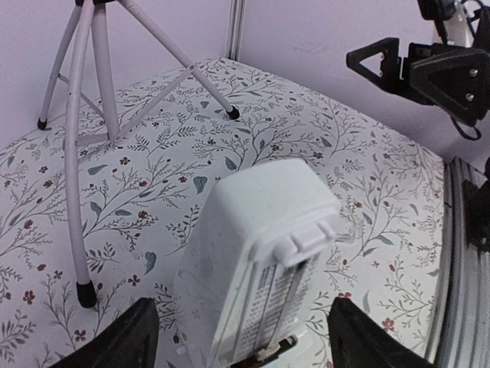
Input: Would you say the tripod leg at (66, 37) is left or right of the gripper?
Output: left
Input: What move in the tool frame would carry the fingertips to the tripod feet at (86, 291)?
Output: left by 0.150 meters / down by 0.095 meters / forward by 0.075 meters
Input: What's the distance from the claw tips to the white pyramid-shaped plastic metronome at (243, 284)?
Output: 0.023 meters
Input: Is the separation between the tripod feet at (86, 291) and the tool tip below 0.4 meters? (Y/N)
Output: Y
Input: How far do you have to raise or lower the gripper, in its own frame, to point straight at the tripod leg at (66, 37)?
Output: up by 0.146 meters
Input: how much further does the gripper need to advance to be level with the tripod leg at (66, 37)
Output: 0.240 meters
